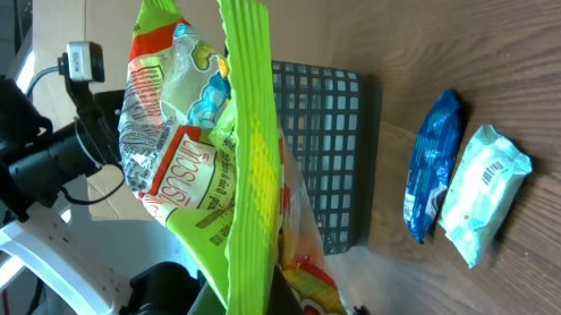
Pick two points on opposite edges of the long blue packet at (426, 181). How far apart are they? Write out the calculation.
True size ~ 18.8 cm
Endpoints: (412, 235), (452, 90)
Apparent size = sqrt((452 - 412)**2 + (235 - 90)**2) = 150 px
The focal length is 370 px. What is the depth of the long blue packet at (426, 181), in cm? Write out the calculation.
Depth = focal length * true size / apparent size = 370 * 18.8 / 150 = 46.4 cm
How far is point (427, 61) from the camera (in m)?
0.499
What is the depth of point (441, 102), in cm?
42.1
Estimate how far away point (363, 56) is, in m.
0.742
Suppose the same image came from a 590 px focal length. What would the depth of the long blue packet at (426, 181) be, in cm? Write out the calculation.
Depth = focal length * true size / apparent size = 590 * 18.8 / 150 = 73.9 cm
